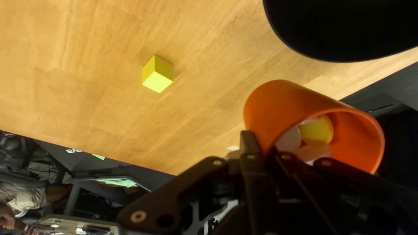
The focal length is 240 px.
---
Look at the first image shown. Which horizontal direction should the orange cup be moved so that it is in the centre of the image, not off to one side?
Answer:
Left
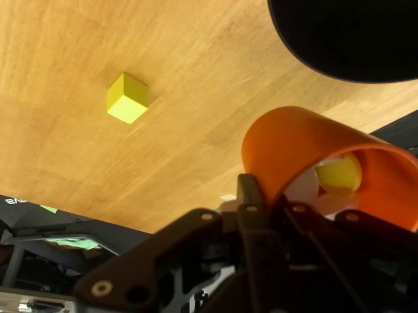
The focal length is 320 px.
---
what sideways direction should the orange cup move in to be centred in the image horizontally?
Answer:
Left
